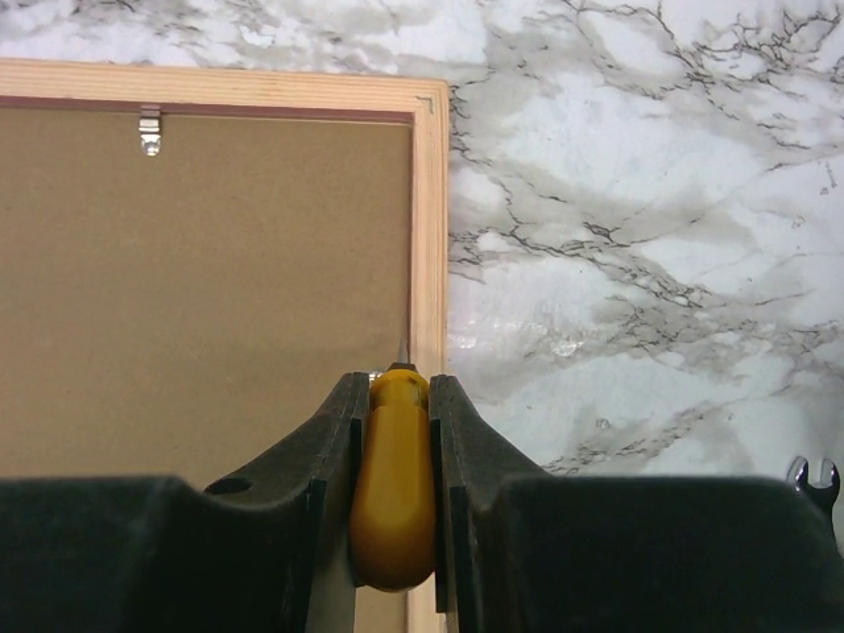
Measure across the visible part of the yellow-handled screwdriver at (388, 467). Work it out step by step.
Real size ≈ 1.1 cm
Edge pixels: (360, 467), (431, 467)
Size in the image = 431 - 360 = 71 px
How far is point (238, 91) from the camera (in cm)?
21.9
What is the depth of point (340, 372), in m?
0.23
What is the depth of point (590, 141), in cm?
24.8
